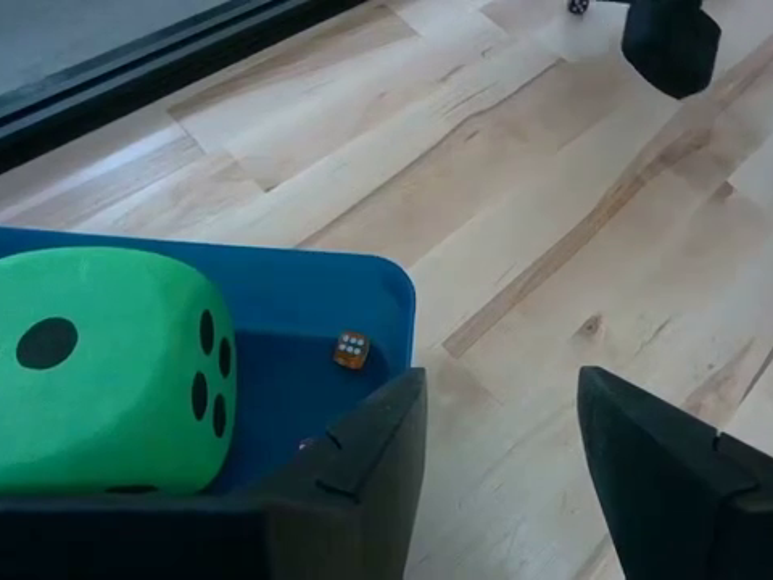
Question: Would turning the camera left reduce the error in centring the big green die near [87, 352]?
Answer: yes

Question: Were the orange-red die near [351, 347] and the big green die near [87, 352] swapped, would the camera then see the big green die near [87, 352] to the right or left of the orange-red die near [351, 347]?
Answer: right

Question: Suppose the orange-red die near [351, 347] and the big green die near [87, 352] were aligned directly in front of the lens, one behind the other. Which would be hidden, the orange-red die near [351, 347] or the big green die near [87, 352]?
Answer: the orange-red die

